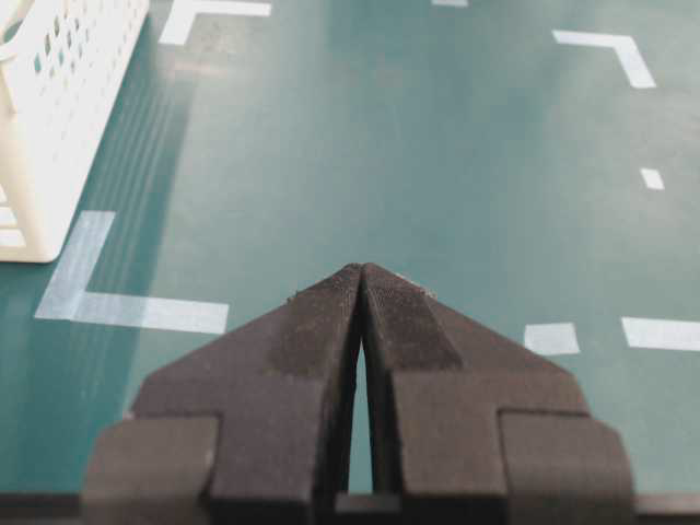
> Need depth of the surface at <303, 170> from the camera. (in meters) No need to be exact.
It's 0.40m away.
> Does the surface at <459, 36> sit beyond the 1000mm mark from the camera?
No.
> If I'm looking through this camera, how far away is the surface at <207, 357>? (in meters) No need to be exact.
Roughly 0.09m.
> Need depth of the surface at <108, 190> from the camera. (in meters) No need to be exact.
I'd estimate 0.37m.
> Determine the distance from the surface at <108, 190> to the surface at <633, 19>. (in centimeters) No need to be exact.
It comes to 44cm.
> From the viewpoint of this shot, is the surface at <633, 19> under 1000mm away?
Yes.
